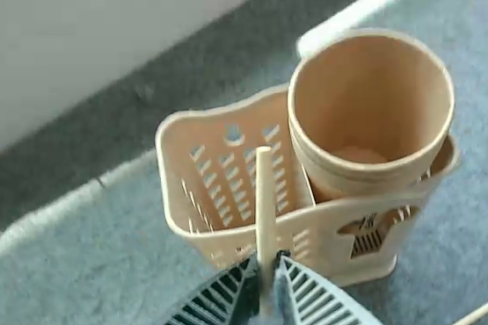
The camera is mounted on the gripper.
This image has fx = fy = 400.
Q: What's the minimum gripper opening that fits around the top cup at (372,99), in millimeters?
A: 72 millimeters
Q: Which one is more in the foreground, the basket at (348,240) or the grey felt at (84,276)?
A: the basket
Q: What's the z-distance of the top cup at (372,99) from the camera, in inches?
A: 8.7 inches
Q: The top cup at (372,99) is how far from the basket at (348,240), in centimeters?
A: 8.3 centimeters
